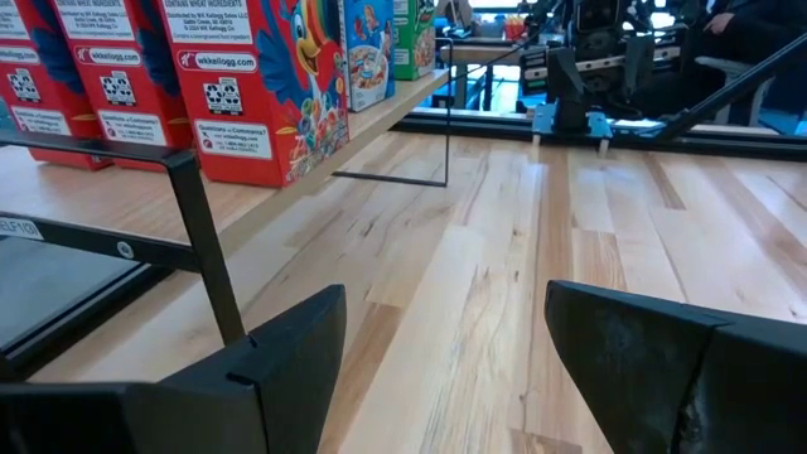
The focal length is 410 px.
**Question:** How far left or right of the fingertips is the red box @ (43, 93) (cm)?
**Answer:** left: 17.7 centimeters

**Question:** What vertical jog, in the gripper's frame, puts the fingertips in line with the red box @ (43, 93) (cm)?
**Answer:** up: 5.1 centimeters

**Question:** How far forward along the gripper's axis does the red box @ (43, 93) sit relative to the gripper's fingertips (cm)?
**Answer:** 9.8 centimeters

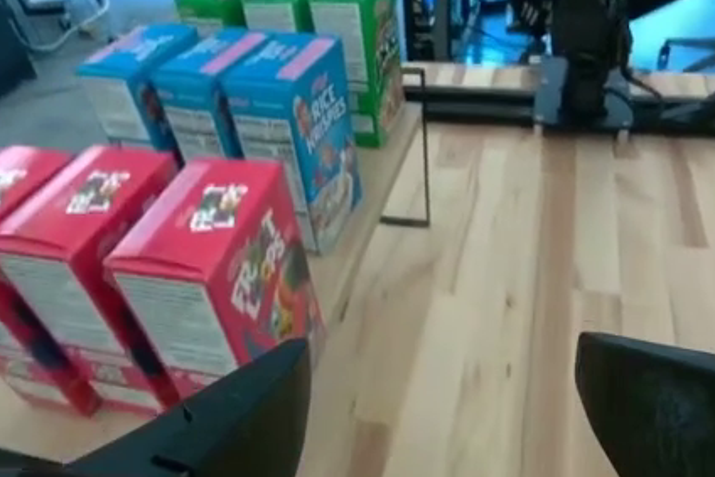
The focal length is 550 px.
**Question:** How far left or right of the fingertips is the red box @ (54, 238) (cm)?
**Answer:** left: 13.7 centimeters

**Question:** What vertical jog, in the gripper's frame, puts the fingertips in line with the blue cereal box @ (287, 86) (cm)?
**Answer:** up: 4.6 centimeters

**Question:** How far forward along the gripper's axis does the blue cereal box @ (287, 86) sit relative to the gripper's fingertips (cm)?
**Answer:** 20.7 centimeters

